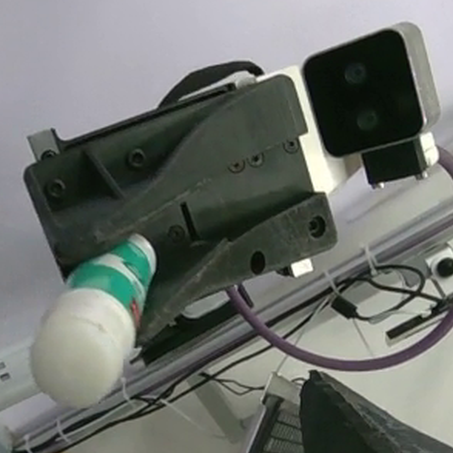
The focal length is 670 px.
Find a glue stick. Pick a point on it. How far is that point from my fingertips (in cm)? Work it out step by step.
Where the fingertips would meet: pixel (131, 379), depth ≈ 14.9 cm
Glue stick: pixel (85, 336), depth ≈ 11.9 cm
Ahead = object depth - fingertip depth = 11.9 - 14.9 = -3.0 cm
Right of the fingertips ≈ -0.7 cm
Down from the fingertips ≈ -1.1 cm
Distance = sqrt(ahead^2 + right^2 + down^2) = sqrt((-3.0)^2 + (-0.7)^2 + (-1.1)^2) = 3.3 cm
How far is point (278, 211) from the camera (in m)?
0.24
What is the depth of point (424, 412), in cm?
123.3
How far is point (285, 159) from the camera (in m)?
0.25
